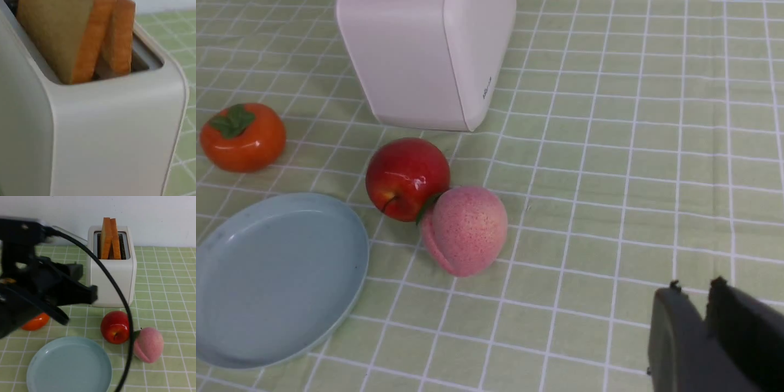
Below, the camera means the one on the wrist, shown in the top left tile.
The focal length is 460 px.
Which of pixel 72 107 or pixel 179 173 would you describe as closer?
pixel 72 107

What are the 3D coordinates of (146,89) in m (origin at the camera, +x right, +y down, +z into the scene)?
(0.033, -0.006, 0.315)

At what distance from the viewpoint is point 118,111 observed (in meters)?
0.299

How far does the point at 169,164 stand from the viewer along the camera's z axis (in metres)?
0.364

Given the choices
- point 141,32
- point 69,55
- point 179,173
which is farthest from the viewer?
point 179,173

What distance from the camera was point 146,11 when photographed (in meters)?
0.762

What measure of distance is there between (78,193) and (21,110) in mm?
73

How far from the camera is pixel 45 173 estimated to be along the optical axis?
307mm

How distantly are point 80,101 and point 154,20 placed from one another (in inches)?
20.17

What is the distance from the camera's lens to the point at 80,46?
310 mm

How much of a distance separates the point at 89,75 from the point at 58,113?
5.0cm

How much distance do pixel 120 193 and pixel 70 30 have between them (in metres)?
0.134

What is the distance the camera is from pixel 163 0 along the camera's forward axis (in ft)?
2.507

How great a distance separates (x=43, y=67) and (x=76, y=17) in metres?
0.041

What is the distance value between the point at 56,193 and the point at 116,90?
0.275 feet

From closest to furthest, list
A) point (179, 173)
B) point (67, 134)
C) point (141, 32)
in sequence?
point (67, 134) < point (141, 32) < point (179, 173)

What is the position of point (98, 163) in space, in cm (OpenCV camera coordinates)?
(0.1, 4.6, 31.7)

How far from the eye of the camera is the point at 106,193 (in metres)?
0.347

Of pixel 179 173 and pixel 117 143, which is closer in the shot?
pixel 117 143

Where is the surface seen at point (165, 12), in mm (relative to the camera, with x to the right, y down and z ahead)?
(119, -150, 804)

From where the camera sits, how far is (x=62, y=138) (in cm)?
28.7

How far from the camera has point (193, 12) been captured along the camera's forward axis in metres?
0.825
